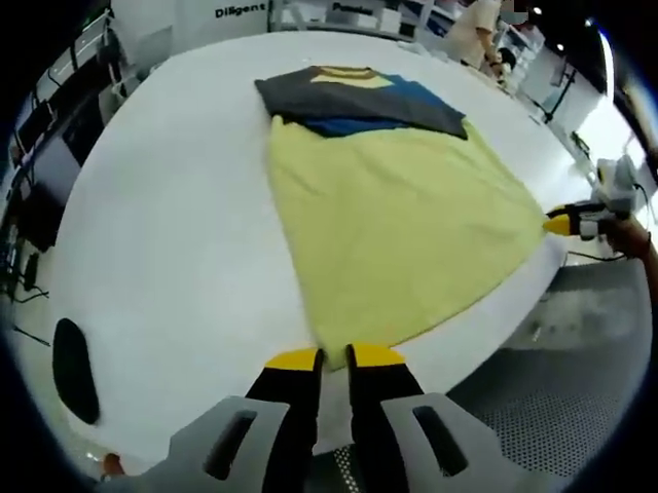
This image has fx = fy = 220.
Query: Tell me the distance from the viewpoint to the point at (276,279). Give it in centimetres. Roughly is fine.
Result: ~14 centimetres
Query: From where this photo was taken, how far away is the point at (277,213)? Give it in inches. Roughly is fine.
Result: ~6 inches
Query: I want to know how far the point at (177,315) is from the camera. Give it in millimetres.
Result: ~115 millimetres
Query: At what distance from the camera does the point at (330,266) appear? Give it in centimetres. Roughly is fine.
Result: ~15 centimetres
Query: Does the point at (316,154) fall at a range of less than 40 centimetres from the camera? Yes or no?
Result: yes
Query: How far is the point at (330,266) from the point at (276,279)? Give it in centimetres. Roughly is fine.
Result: ~4 centimetres
